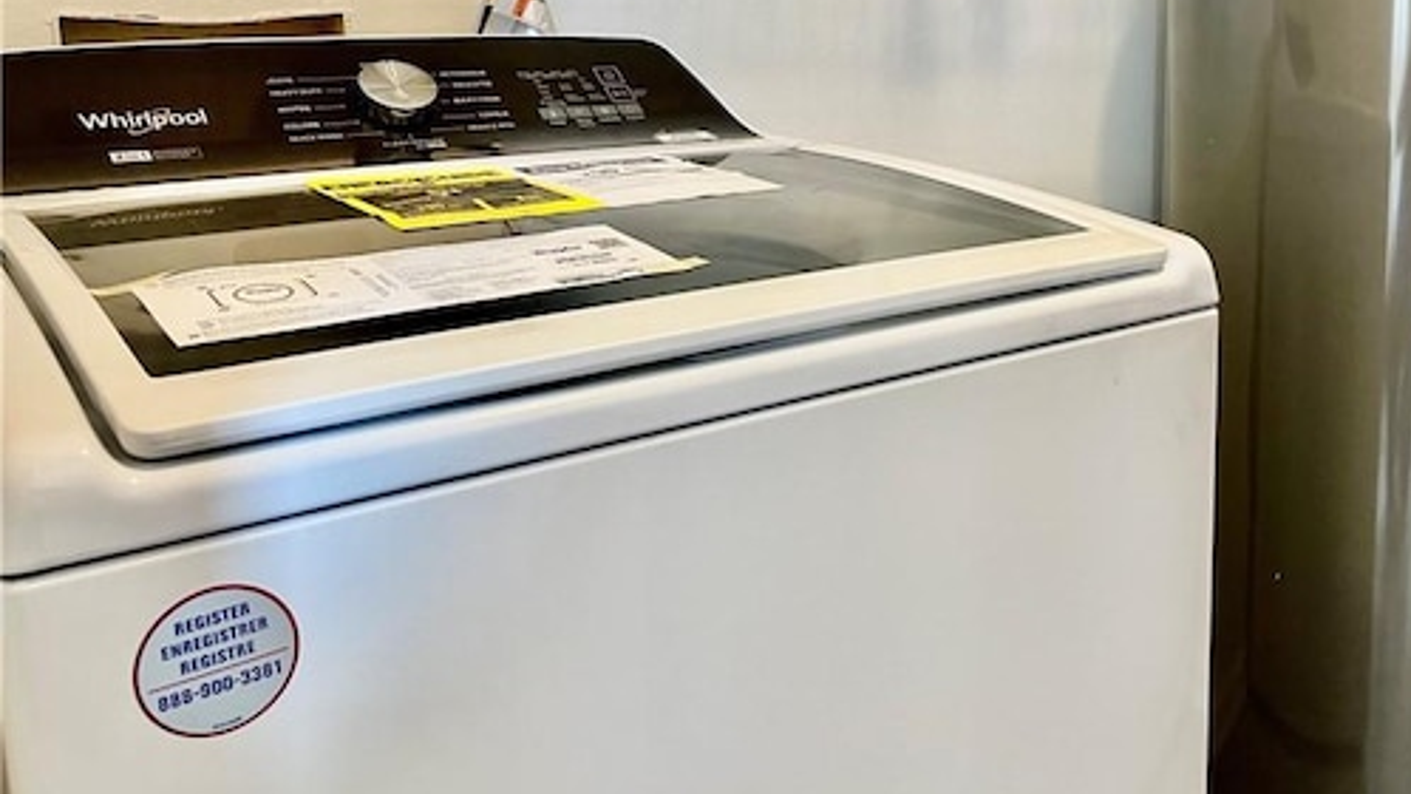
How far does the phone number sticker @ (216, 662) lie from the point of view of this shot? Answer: 1.07 m
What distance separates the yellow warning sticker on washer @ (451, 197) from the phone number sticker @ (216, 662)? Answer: 0.45 m
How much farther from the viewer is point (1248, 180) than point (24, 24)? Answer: 0.42 m
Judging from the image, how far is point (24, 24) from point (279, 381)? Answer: 0.64 m
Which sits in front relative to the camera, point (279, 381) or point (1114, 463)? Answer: Point (279, 381)
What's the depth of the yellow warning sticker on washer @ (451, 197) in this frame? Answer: 1.44 m
